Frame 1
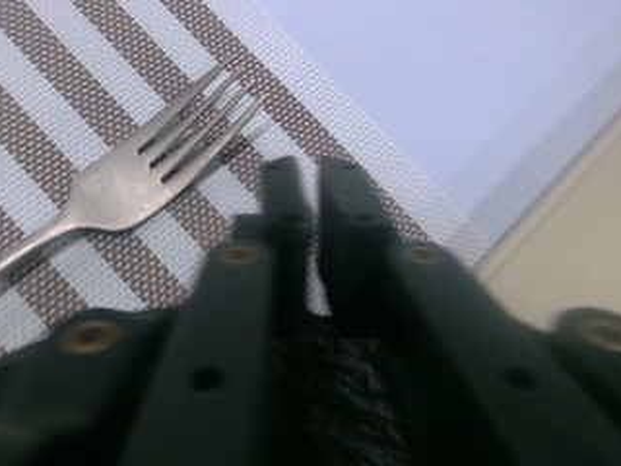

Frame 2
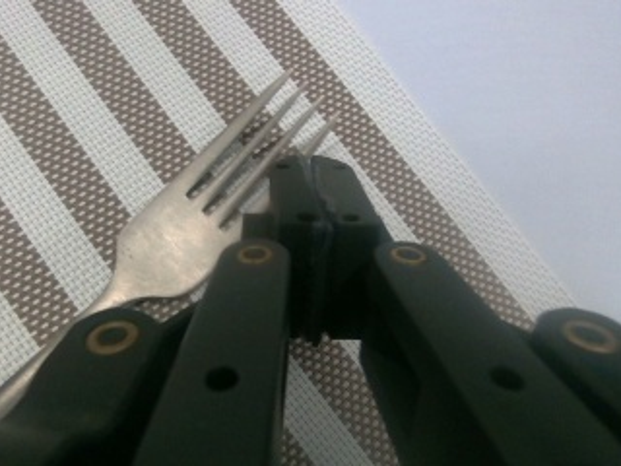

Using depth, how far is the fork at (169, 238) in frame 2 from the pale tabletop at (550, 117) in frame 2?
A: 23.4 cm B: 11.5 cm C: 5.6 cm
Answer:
B: 11.5 cm
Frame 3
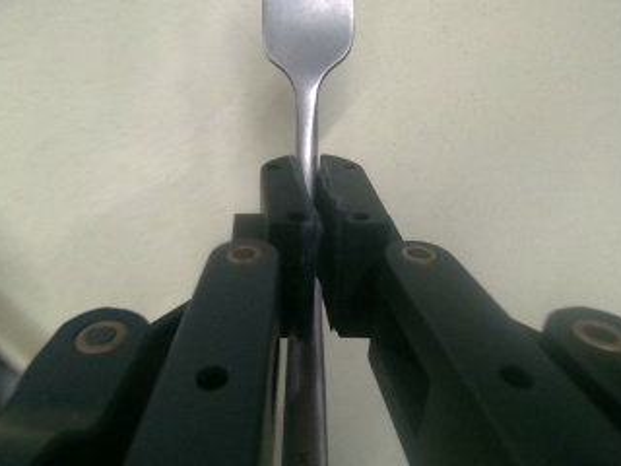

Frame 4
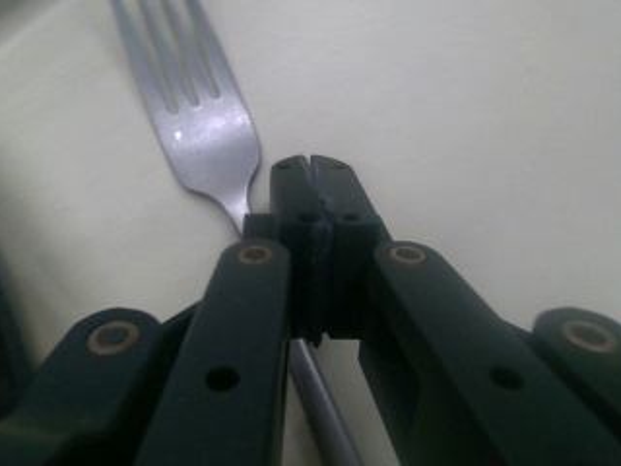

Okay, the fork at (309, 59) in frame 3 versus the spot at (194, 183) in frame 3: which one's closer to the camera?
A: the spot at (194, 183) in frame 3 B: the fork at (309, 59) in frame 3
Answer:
B: the fork at (309, 59) in frame 3
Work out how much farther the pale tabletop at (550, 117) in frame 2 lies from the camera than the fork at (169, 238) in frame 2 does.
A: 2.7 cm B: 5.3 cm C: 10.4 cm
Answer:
A: 2.7 cm
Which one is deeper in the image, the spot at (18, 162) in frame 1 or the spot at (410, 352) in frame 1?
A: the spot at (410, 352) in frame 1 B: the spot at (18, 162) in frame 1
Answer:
B: the spot at (18, 162) in frame 1
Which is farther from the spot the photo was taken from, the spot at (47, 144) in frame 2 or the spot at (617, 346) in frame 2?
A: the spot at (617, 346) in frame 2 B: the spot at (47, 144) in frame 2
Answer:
B: the spot at (47, 144) in frame 2
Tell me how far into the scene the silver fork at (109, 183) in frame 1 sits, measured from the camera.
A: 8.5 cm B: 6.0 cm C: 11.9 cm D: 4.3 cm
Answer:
C: 11.9 cm
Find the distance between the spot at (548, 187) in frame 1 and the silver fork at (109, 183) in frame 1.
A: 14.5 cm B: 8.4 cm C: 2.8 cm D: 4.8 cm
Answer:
A: 14.5 cm
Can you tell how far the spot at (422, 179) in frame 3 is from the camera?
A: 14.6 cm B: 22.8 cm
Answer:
A: 14.6 cm
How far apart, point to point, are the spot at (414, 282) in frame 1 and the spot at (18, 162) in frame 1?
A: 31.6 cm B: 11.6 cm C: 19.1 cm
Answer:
B: 11.6 cm
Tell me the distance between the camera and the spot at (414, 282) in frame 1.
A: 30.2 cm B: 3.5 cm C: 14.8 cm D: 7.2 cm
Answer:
D: 7.2 cm
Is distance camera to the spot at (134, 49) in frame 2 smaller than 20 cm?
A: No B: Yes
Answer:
B: Yes
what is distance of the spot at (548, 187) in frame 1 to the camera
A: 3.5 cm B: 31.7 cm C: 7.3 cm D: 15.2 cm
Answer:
D: 15.2 cm
